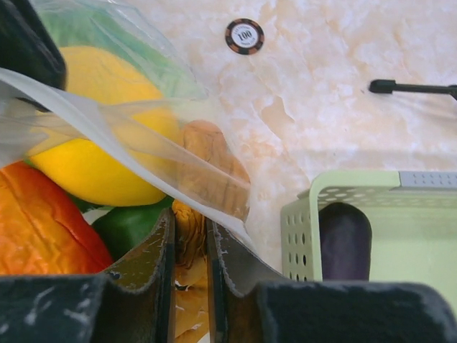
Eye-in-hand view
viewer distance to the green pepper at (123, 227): 14.7 centimeters
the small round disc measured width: 3.9 centimeters
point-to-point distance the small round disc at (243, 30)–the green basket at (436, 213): 25.7 centimeters
